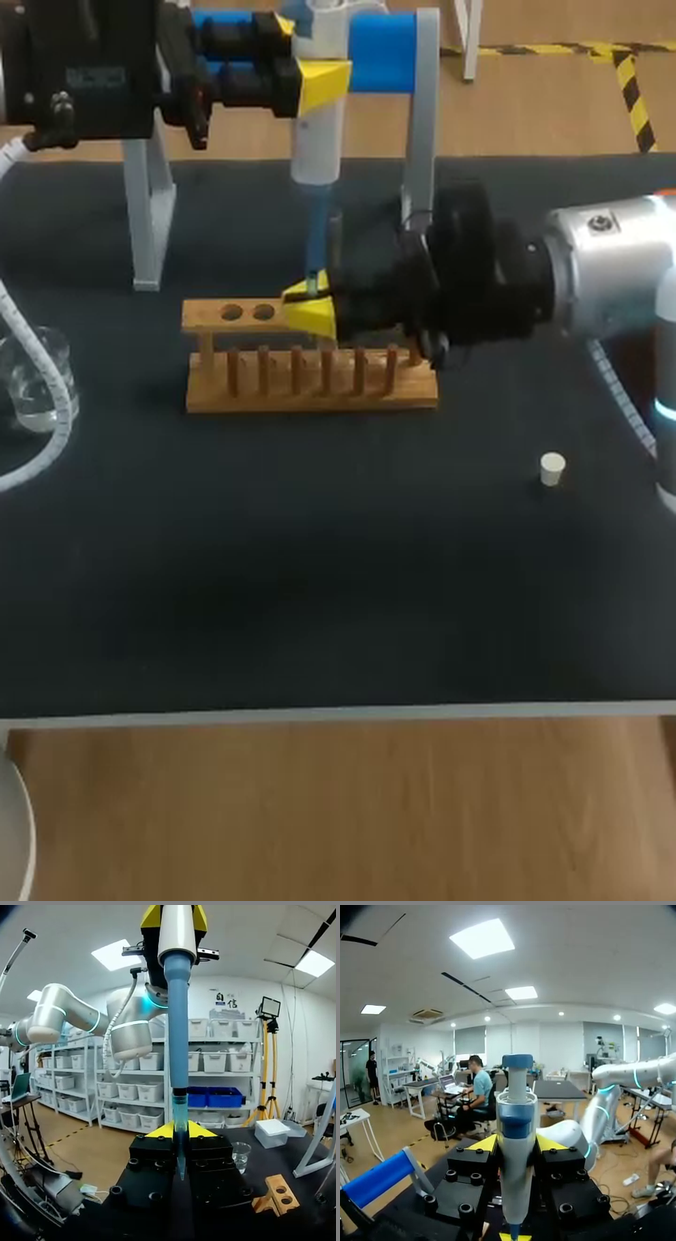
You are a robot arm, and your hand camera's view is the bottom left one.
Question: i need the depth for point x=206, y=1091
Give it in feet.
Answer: 6.9 ft.

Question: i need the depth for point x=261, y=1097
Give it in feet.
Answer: 4.9 ft.

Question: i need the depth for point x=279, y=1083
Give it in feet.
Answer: 6.3 ft.

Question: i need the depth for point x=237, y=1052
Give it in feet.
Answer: 5.1 ft.

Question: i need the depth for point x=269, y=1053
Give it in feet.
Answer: 6.3 ft.

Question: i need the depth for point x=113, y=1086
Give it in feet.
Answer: 6.9 ft.

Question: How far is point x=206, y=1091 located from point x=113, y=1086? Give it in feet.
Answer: 4.5 ft.

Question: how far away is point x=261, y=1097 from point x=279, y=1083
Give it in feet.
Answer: 2.7 ft.

